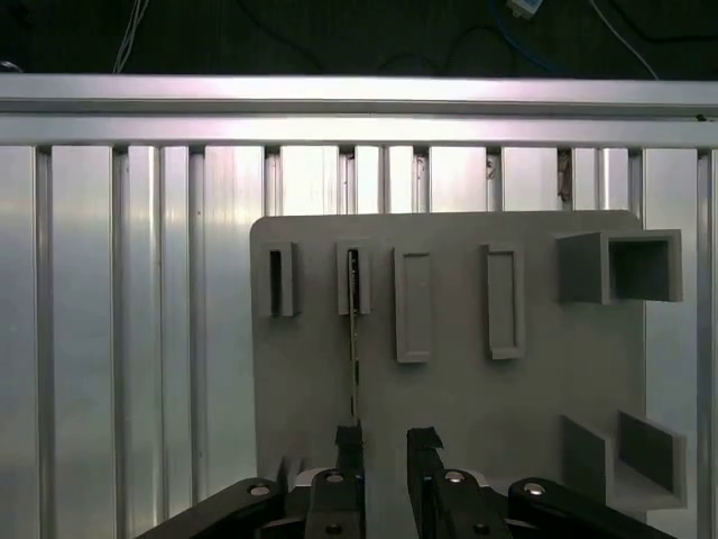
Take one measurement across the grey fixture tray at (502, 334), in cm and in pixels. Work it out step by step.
True span ~ 20.6 cm
Opposite edges: (255, 378), (643, 371)
Span in the image = sqrt((643 - 255)**2 + (378 - 371)**2) = 388 px
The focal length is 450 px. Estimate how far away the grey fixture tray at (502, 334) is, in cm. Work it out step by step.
Depth = focal length * true span / span in the image = 450 * 20.6 / 388 = 23.9 cm
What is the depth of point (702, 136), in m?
0.243
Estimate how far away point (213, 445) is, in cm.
23.4
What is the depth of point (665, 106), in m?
0.242
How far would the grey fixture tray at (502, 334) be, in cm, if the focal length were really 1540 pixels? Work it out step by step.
Depth = focal length * true span / span in the image = 1540 * 20.6 / 388 = 81.8 cm
